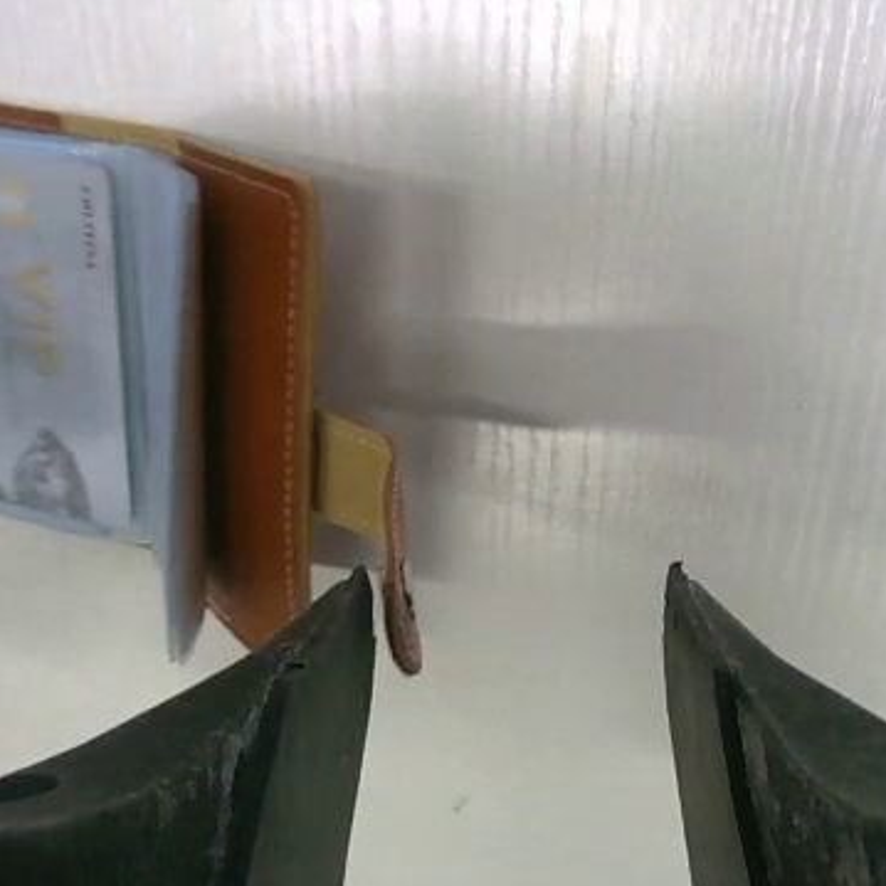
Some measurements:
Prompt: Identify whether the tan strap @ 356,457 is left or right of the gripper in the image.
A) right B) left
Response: B

